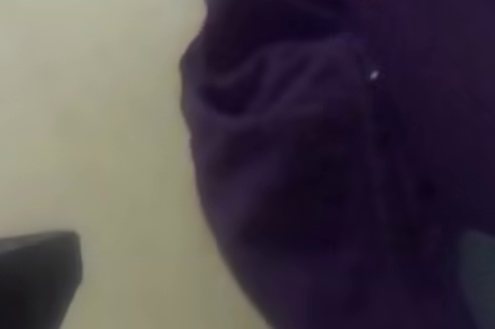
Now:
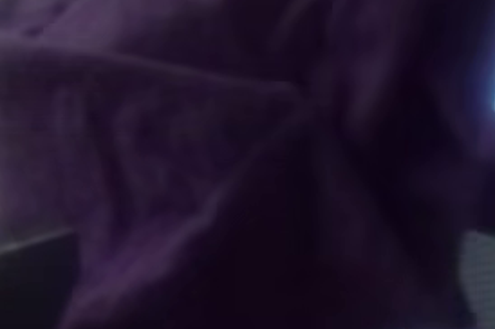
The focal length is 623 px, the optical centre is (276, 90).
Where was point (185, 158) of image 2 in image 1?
out of view
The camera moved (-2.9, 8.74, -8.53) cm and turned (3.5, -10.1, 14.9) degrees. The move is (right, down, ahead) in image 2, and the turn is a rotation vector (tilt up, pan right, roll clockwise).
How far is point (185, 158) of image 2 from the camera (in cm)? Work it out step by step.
Match in image 1: out of view, so can't triangulate
Estimated depth ~ 19.6 cm
